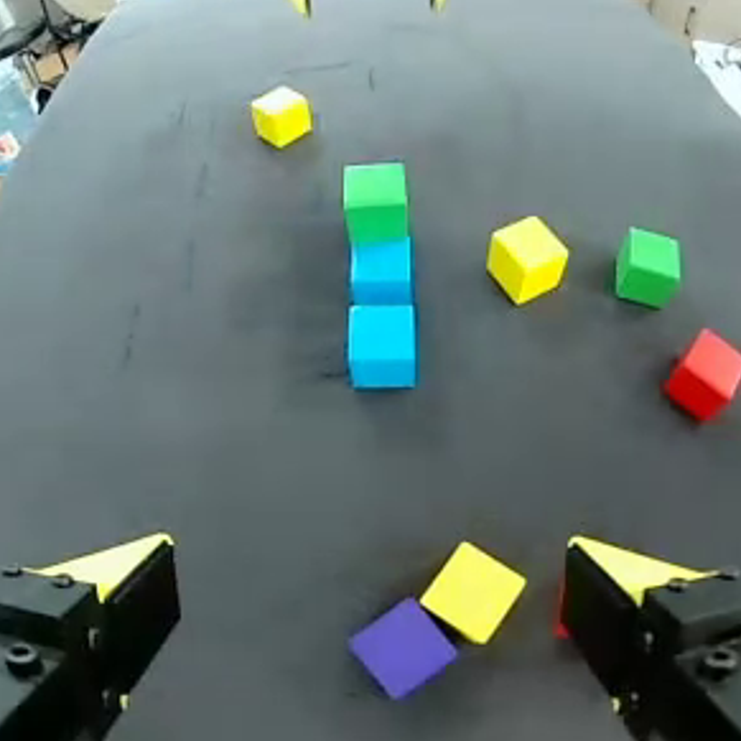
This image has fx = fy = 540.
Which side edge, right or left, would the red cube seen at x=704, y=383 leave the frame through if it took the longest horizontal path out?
Left
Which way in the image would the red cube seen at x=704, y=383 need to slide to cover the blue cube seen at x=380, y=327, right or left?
Left
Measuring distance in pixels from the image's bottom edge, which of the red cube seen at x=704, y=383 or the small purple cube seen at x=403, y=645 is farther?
The red cube
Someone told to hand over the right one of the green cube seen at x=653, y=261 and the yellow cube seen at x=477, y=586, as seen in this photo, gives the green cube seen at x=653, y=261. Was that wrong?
No
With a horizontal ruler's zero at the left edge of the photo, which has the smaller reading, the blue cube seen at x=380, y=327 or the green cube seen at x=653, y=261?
The blue cube
